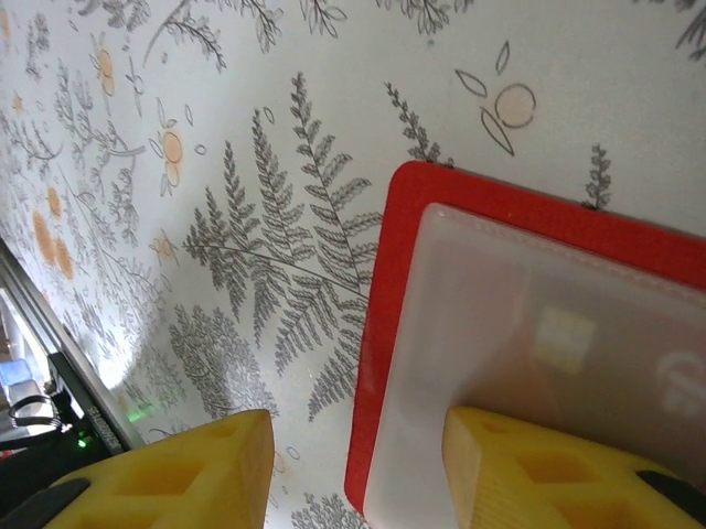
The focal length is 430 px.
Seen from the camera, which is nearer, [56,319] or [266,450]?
[266,450]

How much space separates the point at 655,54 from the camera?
0.199 feet

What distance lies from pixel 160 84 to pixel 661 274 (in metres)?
0.159

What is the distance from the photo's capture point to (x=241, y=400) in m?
0.167

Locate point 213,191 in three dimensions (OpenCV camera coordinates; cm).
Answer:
(-4.8, -2.5, 14.5)

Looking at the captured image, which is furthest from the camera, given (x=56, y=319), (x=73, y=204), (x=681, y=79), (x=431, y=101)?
(x=56, y=319)

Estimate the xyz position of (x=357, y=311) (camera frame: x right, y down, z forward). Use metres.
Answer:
(0.000, 0.012, 0.113)

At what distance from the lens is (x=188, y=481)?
2.84 inches

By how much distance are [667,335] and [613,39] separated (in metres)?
0.045

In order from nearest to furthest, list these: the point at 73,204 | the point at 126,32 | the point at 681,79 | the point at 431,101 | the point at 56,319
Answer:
the point at 681,79
the point at 431,101
the point at 126,32
the point at 73,204
the point at 56,319

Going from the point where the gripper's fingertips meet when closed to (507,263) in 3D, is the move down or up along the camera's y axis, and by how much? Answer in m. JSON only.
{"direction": "up", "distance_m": 0.036}

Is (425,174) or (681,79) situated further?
(425,174)

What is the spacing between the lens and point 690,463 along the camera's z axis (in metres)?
0.068

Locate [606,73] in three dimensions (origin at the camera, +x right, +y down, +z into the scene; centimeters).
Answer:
(3.8, -2.9, 6.5)

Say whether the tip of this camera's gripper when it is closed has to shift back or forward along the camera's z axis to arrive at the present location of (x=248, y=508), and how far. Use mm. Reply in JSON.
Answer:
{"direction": "back", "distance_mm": 19}

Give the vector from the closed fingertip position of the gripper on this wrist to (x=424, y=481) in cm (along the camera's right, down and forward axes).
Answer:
(1.6, 1.8, 1.3)

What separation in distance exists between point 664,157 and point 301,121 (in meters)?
0.079

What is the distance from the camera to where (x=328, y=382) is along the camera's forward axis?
12.8 cm

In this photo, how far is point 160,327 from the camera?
20.3 centimetres

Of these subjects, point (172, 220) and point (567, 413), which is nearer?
point (567, 413)

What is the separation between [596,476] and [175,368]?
0.608ft

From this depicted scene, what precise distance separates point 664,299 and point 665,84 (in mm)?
31

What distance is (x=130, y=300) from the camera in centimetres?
22.2

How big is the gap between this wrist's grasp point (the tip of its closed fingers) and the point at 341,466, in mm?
50

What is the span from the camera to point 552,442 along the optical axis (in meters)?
0.072

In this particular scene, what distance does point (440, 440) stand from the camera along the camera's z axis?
0.099 m

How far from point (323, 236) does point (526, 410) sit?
0.063 meters
